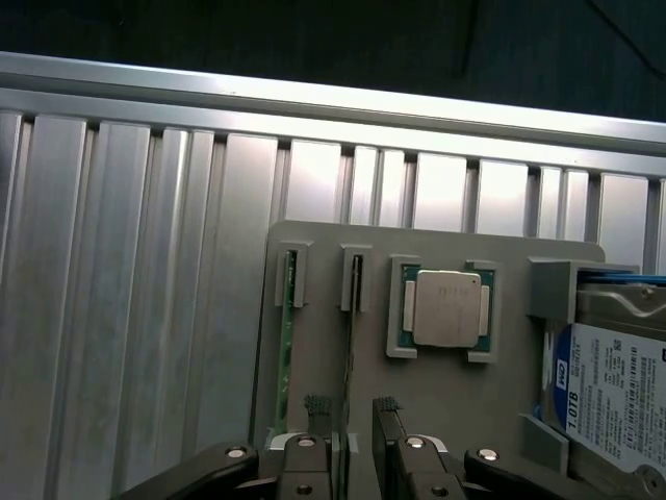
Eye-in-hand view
Can you measure the square silver processor chip @ x=446, y=308 to the grey holder @ x=438, y=395, in centimeters?
=> 5.4
Can you measure point x=385, y=114 to point x=461, y=277, in centimeters?
=> 11.2
Can you measure the hard drive @ x=617, y=392 to point x=336, y=299, in centimeters?
=> 14.4
Can you measure point x=655, y=321 to point x=190, y=202, in centimeters?
=> 24.2
Can you measure point x=147, y=465 to point x=272, y=345, in centimeters?
=> 10.4
What's the depth of the hard drive @ x=617, y=392 in this frame, in centimeters?
=> 18.1
Depth estimate for the grey holder @ x=438, y=395, please. (in centimeters)
=> 24.4
What's the distance from my viewpoint to point x=336, y=299, in centimeters?
=> 24.5
